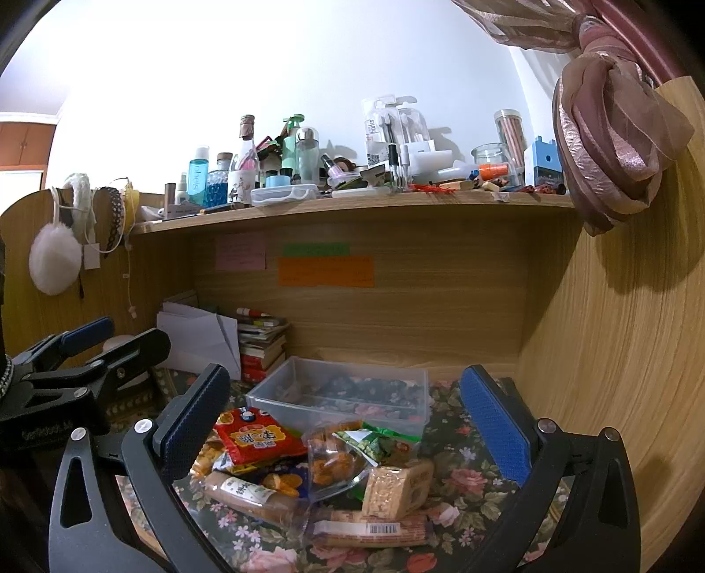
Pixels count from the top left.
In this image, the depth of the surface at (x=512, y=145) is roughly 356 millimeters.
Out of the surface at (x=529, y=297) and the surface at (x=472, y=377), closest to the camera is the surface at (x=472, y=377).
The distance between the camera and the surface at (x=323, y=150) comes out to 518 millimeters.
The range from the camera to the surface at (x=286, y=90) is 507 millimeters.
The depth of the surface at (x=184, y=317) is 492 millimeters.
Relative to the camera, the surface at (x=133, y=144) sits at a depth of 647 millimeters.
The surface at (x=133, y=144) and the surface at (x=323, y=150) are 763 millimeters apart.
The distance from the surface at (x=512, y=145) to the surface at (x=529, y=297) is 282 millimeters.
